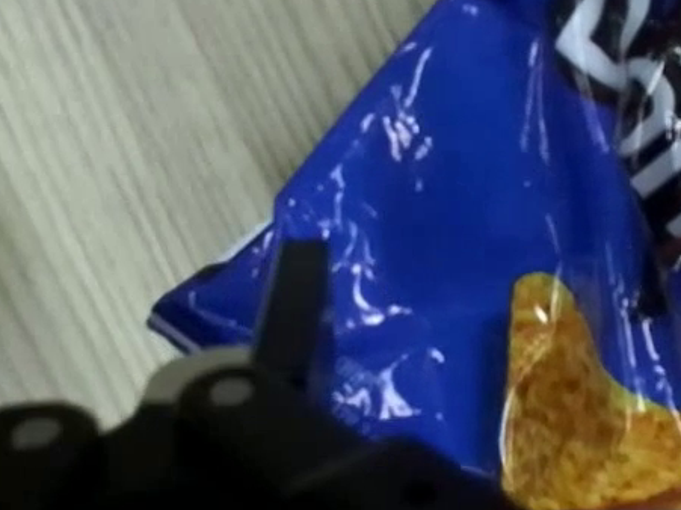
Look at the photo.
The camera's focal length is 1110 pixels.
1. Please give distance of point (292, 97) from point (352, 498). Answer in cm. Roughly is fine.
13 centimeters
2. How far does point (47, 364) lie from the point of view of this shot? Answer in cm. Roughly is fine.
24 centimeters
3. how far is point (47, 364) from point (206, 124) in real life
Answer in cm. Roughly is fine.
6 centimeters
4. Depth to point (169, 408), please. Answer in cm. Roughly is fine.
12 centimeters
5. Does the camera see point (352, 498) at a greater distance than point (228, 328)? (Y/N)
N
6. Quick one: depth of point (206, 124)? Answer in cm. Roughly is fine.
21 centimeters
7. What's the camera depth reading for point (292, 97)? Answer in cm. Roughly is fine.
21 centimeters
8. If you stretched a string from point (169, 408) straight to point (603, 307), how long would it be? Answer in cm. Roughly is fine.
8 centimeters
